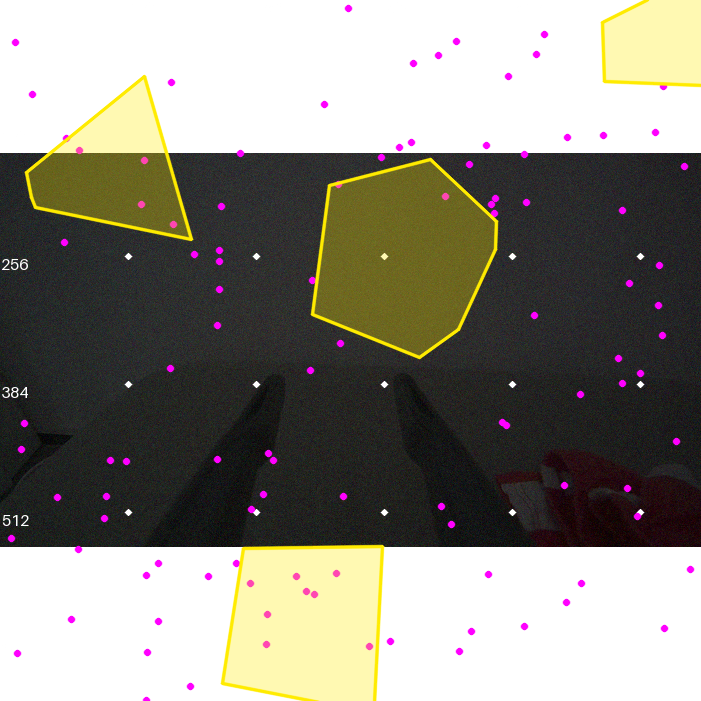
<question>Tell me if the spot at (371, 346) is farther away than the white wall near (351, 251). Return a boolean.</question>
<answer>true</answer>
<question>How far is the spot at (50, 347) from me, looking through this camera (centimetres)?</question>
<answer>approximately 60.9 centimeters</answer>
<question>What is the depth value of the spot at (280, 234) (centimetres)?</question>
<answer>approximately 50.5 centimeters</answer>
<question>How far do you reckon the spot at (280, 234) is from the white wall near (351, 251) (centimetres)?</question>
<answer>approximately 13.6 centimeters</answer>
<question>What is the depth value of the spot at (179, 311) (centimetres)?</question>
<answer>approximately 57.1 centimeters</answer>
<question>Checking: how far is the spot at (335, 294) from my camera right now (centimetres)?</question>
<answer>approximately 55.7 centimeters</answer>
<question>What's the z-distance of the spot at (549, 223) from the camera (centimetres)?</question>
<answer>approximately 49.7 centimeters</answer>
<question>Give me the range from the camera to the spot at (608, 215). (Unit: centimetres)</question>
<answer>approximately 49.0 centimeters</answer>
